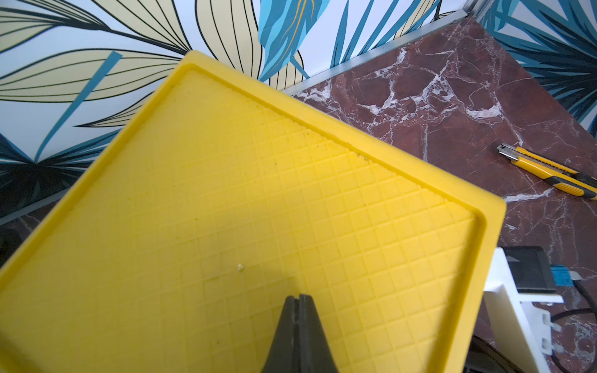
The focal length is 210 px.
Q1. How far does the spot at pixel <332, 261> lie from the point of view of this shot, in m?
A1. 0.098 meters

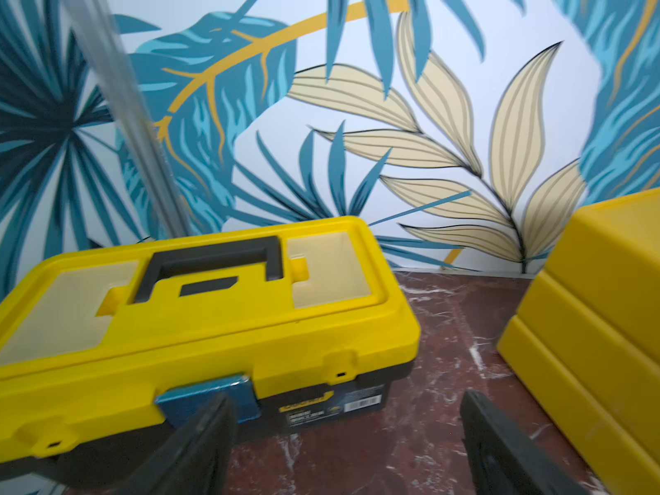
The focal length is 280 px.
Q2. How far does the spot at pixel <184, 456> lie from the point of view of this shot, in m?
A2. 0.070 meters

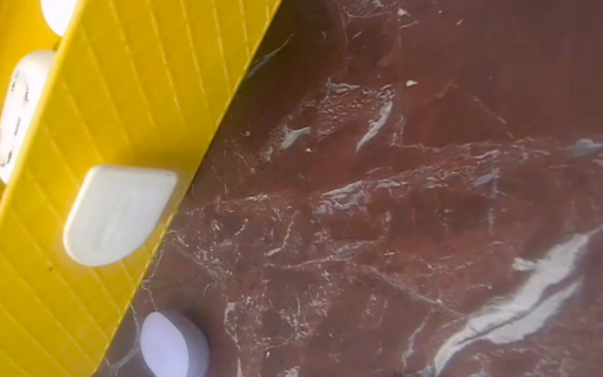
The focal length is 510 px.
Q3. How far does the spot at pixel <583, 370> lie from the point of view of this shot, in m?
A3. 0.244 meters

